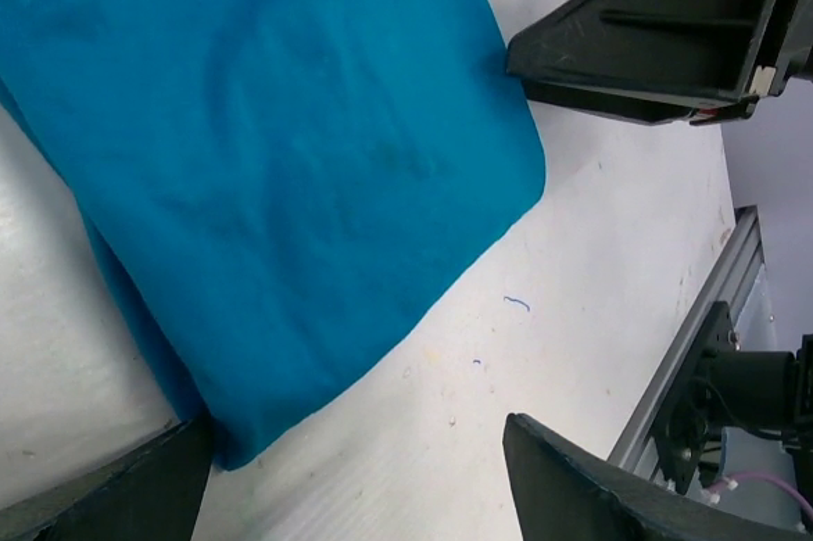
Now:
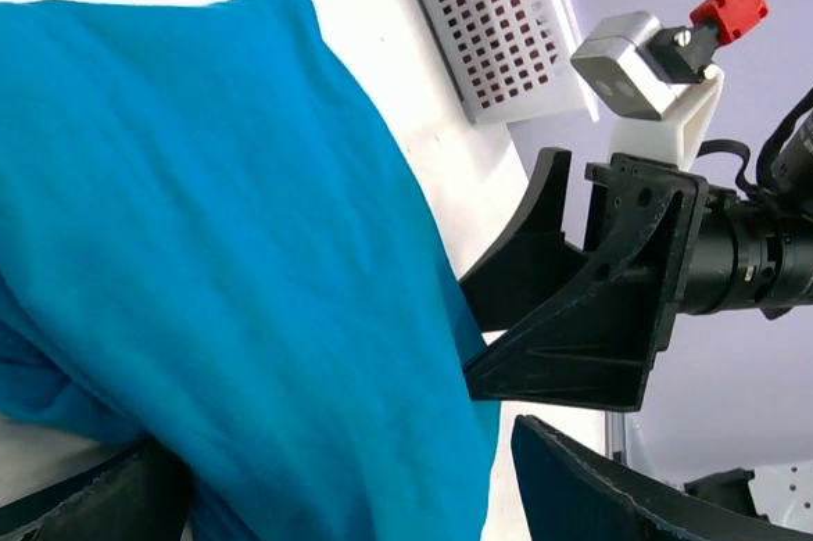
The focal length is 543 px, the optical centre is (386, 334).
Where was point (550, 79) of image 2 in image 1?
out of view
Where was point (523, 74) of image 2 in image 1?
out of view
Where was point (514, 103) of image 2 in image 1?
out of view
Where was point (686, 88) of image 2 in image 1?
out of view
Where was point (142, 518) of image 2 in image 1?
on the gripper
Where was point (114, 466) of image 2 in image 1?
on the gripper
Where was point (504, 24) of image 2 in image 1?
out of view
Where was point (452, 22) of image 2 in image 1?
out of view
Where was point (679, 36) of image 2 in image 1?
out of view
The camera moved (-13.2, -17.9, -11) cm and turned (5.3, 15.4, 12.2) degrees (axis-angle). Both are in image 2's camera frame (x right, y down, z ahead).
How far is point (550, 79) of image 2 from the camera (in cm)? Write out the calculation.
In image 1: out of view, so can't triangulate
Estimated depth: about 44.5 cm
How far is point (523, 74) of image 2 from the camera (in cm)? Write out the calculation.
In image 1: out of view, so can't triangulate
Estimated depth: about 45.4 cm
